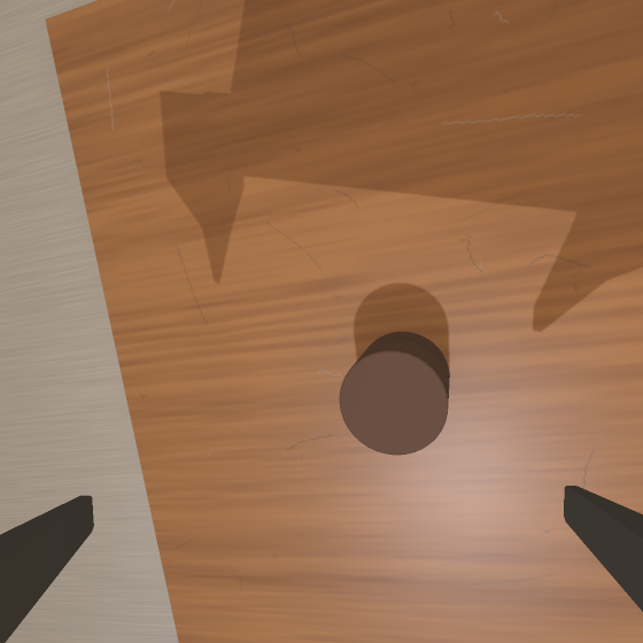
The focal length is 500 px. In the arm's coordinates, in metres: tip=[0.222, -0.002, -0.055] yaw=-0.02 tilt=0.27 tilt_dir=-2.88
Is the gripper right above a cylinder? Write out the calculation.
Cylinder: pixel (396, 394)
Going straight down, the gripper lands at: (361, 436)
Gap right in the image: about 0.011 m
Gap up in the image: about 0.014 m
Image right, in the arm's axes = (cos(yaw), sin(yaw)) = (cos(-0.02), sin(-0.02)) = (1.000, -0.020)
Image up, in the arm's axes = (-sin(yaw), cos(yaw)) = (0.020, 1.000)
Move = gap right * image right + gap up * image up = 0.011 * (1.000, -0.020) + 0.014 * (0.020, 1.000) = (0.011, 0.014) m
New position = tip + move = (0.222, -0.002) + (0.011, 0.014) = (0.233, 0.012) m
Distance to move = sqrt(0.011^2 + 0.014^2) = 0.018 m
Lined up (within 0.02 m)? 0.018 < 0.02, so yes
